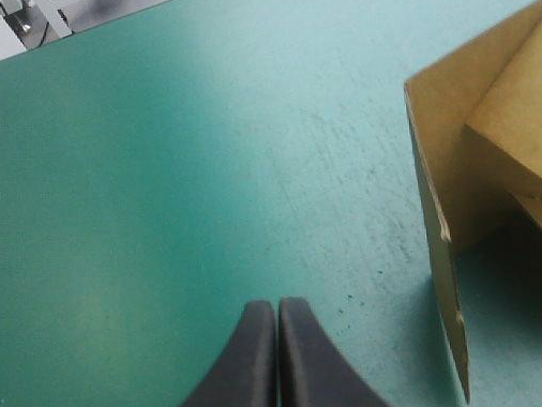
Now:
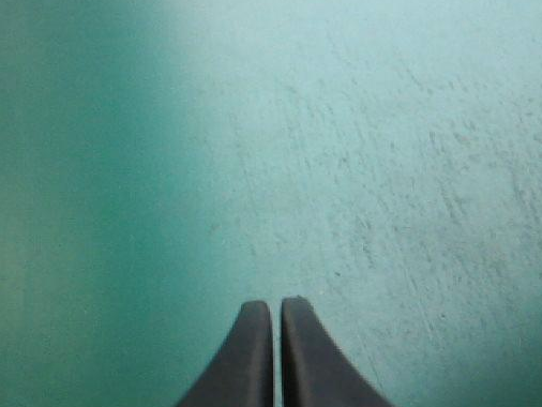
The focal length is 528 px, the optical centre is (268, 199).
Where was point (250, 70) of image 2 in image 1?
[278, 105]
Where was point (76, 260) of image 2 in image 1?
[161, 293]
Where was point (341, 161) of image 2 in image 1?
[368, 173]
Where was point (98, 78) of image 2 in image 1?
[152, 136]
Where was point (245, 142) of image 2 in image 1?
[284, 170]
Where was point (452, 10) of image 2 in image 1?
[451, 16]
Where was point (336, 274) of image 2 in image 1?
[379, 272]
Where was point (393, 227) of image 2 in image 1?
[423, 224]
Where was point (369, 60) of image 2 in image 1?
[381, 77]
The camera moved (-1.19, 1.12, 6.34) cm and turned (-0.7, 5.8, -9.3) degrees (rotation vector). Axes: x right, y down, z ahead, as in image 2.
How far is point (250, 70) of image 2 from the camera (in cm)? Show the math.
Match in image 1: (278, 105)
Lens distortion: small
With the camera's turn undone = (278, 105) rotated by (0.7, -5.8, 9.3) degrees = (240, 97)
Shift in y = 97 − 70 = 27 px
Pixels from centre = 97 − 199 = -102 px
Depth = (focal length × move down − pixels from centre × move ahead) ÷ shift = (528 × 1.12 − (-102) × 6.34) ÷ 27 = (591.36 − (-646.68)) ÷ 27 = 1238.04 ÷ 27 = 45.9 cm
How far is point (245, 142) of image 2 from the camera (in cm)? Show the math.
Match in image 1: (284, 170)
Lens distortion: small
With the camera's turn undone = (284, 170) rotated by (0.7, -5.8, 9.3) degrees = (236, 162)
Shift in y = 162 − 142 = 20 px
Pixels from centre = 162 − 199 = -37 px
Depth = (focal length × move down − pixels from centre × move ahead) ÷ shift = (528 × 1.12 − (-37) × 6.34) ÷ 20 = (591.36 − (-234.58)) ÷ 20 = 825.94 ÷ 20 = 41.3 cm
